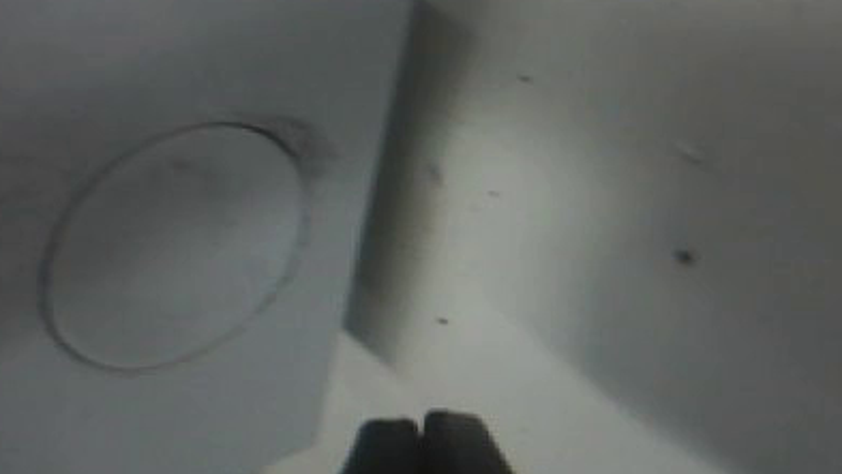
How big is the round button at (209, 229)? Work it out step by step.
Real span ≈ 3.5 cm
Opposite edges: (45, 312), (300, 184)
Apparent span = sqrt((300 - 45)^2 + (312 - 184)^2) = 285 px
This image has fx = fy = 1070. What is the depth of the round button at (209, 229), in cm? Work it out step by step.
Depth = focal length * real span / apparent span = 1070 * 3.5 / 285 = 13.1 cm
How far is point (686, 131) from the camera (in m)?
0.125
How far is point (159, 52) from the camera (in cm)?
11.8
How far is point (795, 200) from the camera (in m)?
0.115
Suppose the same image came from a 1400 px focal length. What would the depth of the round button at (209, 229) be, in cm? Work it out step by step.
Depth = focal length * real span / apparent span = 1400 * 3.5 / 285 = 17.2 cm
